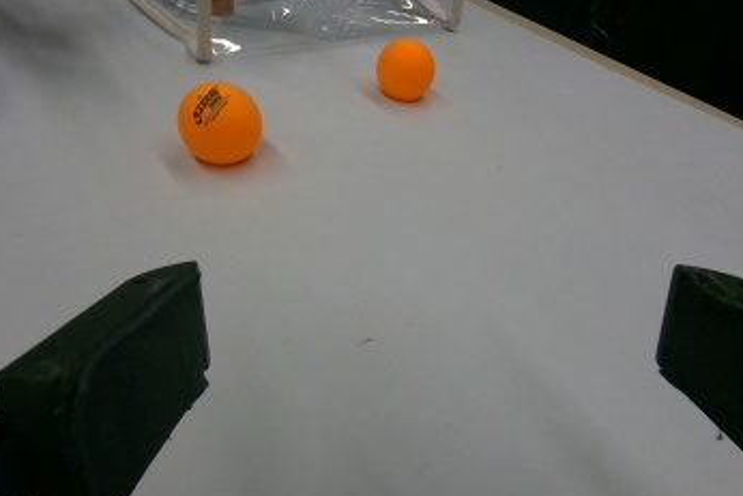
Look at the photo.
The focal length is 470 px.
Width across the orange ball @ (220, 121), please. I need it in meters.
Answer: ~0.037 meters
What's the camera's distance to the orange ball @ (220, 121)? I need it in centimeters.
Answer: ~21.5 centimeters
